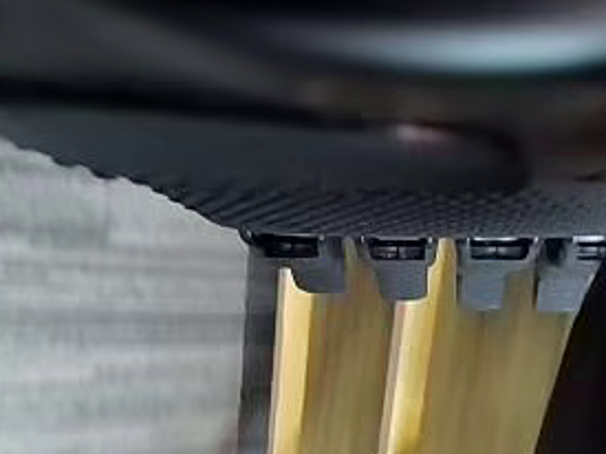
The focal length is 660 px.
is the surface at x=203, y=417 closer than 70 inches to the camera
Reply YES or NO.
YES
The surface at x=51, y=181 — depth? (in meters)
0.692 meters
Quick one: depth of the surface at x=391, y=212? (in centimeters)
7.7 centimeters
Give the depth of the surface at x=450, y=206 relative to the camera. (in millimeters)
71 millimeters
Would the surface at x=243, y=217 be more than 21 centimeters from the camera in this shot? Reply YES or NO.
NO
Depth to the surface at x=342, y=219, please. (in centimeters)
8.3 centimeters
